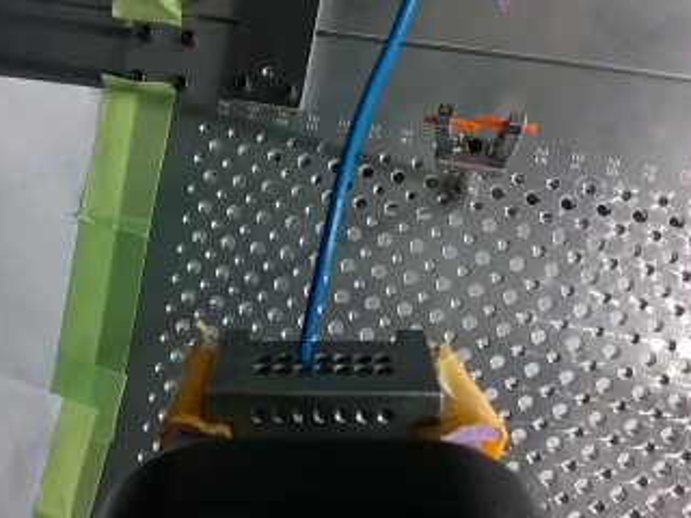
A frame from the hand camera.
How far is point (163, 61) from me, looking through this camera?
42.8 centimetres

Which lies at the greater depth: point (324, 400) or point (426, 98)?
Point (426, 98)

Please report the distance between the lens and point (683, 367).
38.0 centimetres

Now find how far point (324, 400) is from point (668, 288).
32.9 centimetres

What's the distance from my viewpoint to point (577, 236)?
39.0 centimetres

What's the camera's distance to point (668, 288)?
38.2 centimetres

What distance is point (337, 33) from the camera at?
41.3 centimetres

